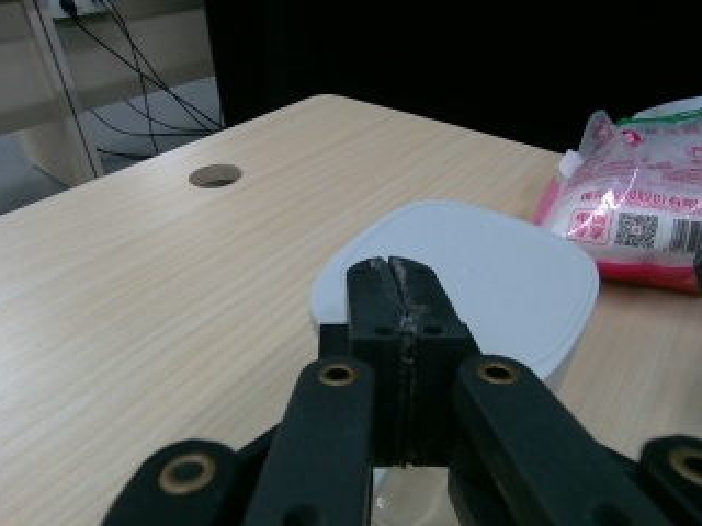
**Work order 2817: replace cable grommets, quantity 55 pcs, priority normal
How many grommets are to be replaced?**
55 pcs

**How far do you reckon the point at (606, 435) is from the point @ (481, 288)? (in cm) Answer in JSON.**
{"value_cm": 14.2}

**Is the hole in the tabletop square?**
No, the hole in the tabletop is round.

**is the point @ (481, 288) behind the point at (27, 305) depth-wise
Answer in JSON.**
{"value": false}

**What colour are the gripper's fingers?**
Black

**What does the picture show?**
A black gripper reaches over a light wooden table holding a pale, rounded container and a printed plastic package.

